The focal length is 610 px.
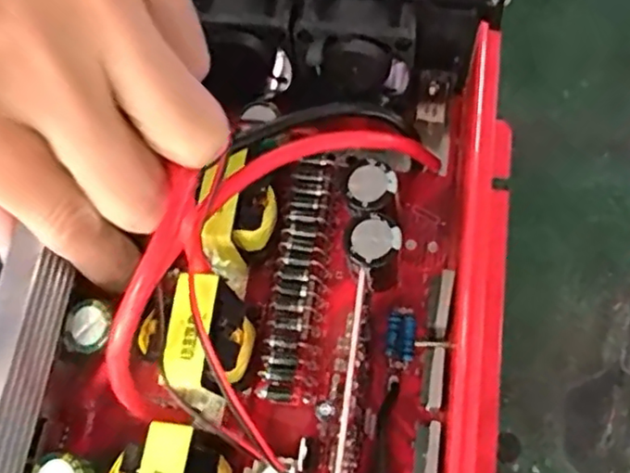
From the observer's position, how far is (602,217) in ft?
0.757

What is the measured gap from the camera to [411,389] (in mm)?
196

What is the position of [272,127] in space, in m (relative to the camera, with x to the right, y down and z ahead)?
(-0.012, -0.033, 0.196)

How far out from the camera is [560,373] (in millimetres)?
209

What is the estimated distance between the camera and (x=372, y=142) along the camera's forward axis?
0.196 meters

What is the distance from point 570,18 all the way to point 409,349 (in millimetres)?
171

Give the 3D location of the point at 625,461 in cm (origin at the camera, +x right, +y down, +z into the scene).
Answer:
(10.7, 7.7, 19.6)

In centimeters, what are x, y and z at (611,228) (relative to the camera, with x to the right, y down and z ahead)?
(11.5, -0.2, 22.8)

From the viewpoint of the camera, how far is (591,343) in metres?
0.211

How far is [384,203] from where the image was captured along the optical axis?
0.623ft

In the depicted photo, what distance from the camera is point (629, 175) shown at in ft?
0.764

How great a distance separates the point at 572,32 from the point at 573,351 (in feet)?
0.463

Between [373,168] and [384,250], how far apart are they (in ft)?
0.089

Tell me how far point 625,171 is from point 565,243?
0.038 meters

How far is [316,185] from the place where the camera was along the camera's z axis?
0.212m

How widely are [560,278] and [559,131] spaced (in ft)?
0.208

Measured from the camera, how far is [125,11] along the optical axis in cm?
14.8
